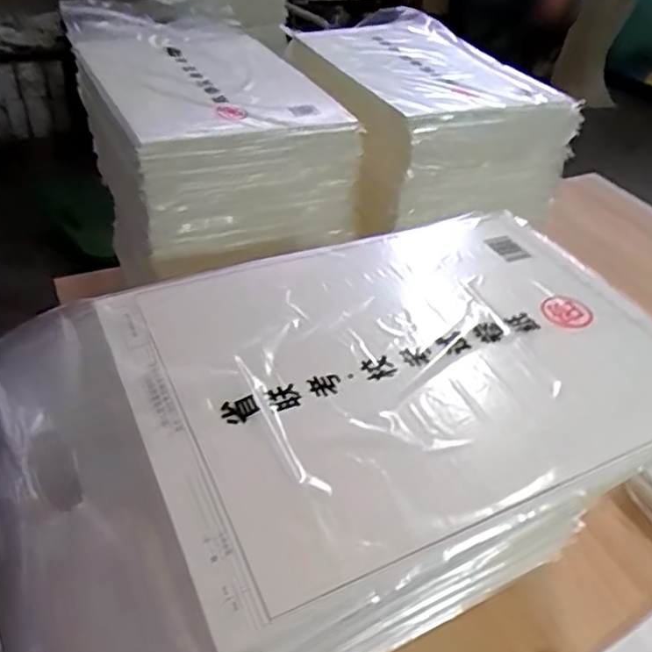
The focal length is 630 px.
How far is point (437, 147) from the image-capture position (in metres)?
0.789

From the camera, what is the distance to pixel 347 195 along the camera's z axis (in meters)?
0.810

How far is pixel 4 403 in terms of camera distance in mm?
392

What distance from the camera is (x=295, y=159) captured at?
2.476 feet

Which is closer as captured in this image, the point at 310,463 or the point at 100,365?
the point at 310,463

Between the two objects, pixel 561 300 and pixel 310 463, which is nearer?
pixel 310 463

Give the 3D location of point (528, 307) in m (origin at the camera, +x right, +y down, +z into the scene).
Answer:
(0.152, -0.014, 0.473)

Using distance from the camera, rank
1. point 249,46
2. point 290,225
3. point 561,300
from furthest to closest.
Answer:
1. point 249,46
2. point 290,225
3. point 561,300

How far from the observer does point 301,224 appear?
2.671ft

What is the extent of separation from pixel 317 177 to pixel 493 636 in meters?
0.550

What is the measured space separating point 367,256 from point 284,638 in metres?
0.299

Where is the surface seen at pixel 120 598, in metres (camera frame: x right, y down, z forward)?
(-0.100, 0.133, 0.307)

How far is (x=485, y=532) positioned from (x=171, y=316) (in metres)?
0.244

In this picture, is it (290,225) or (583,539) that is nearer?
(583,539)

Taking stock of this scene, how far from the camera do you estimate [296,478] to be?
34.4 cm

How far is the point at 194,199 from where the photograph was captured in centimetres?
71.7

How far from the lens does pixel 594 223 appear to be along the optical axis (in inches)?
38.37

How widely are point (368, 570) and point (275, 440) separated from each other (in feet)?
0.299

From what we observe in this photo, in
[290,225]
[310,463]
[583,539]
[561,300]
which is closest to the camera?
[310,463]

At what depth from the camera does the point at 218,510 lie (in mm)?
332

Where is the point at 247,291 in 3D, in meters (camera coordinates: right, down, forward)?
(-0.057, -0.025, 0.461)

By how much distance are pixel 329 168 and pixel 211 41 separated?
13.76 inches

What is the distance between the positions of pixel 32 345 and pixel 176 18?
0.789m
